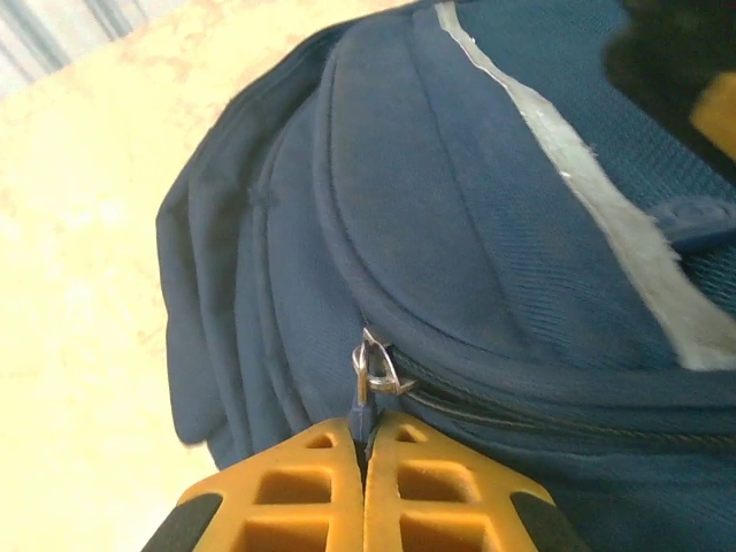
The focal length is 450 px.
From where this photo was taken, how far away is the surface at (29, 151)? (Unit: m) ~0.37 metres.
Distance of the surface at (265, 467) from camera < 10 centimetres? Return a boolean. True
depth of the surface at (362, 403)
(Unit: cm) ~9 centimetres.
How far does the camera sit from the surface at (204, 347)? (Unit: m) ~0.17 metres.
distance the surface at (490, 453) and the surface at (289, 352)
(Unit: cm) ~7 centimetres.
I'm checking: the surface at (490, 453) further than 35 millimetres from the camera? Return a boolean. True
